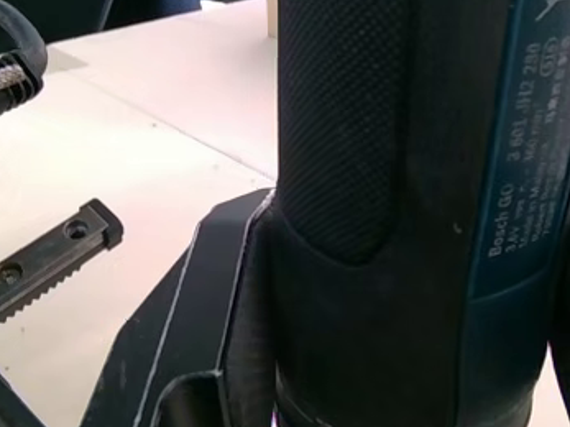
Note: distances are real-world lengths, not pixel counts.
| point (452, 417)–point (564, 298) distance | 2 cm |
| point (383, 197)–point (245, 255) distance | 2 cm |
| point (470, 196)–point (299, 102) distance | 2 cm |
